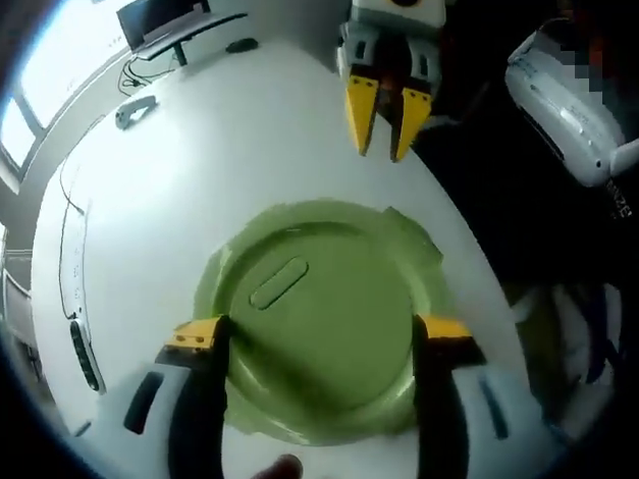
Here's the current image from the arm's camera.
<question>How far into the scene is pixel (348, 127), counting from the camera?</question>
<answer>Close to 10.8 in.</answer>
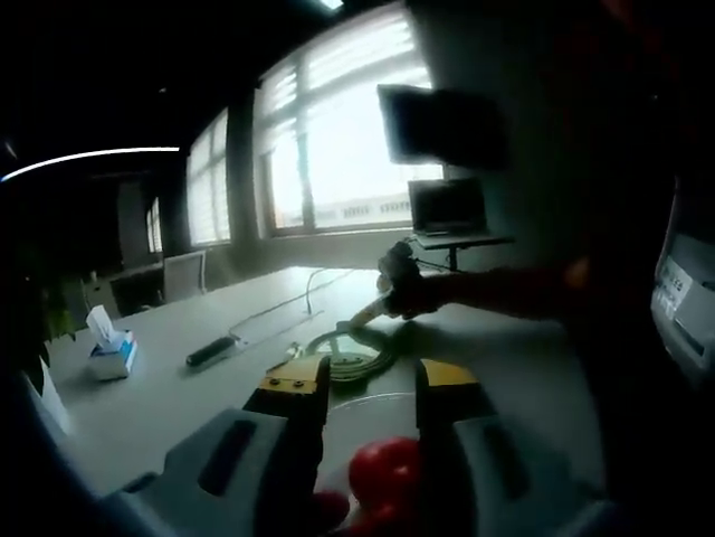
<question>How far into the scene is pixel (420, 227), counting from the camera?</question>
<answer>Close to 39.9 in.</answer>
